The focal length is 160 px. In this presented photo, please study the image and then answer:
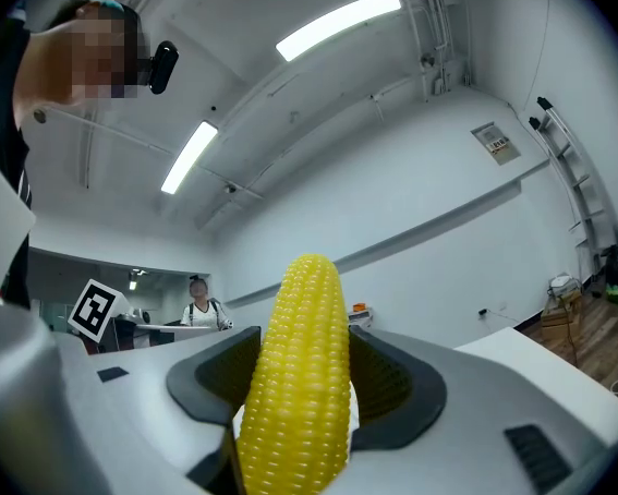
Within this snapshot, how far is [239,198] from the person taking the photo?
2.770 meters

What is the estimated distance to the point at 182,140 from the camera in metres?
1.690

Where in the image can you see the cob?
[300,391]

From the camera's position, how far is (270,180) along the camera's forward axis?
2.575 metres

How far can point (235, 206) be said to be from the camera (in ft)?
9.584

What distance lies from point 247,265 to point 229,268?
0.589 metres

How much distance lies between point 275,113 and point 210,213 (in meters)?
2.245

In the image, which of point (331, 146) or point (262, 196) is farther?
point (262, 196)

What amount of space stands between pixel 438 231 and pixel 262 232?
8.119 ft

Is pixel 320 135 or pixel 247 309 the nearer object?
pixel 320 135

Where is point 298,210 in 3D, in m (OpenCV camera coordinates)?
(-0.158, -0.534, 2.369)

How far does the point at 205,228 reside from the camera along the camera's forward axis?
3.273 metres

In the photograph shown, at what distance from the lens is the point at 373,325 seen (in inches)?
66.97

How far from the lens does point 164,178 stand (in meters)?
2.097

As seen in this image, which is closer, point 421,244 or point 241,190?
point 421,244

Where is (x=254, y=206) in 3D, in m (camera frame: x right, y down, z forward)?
(-1.005, -0.757, 2.908)

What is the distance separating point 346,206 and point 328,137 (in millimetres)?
1067

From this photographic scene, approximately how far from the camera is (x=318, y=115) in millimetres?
1857
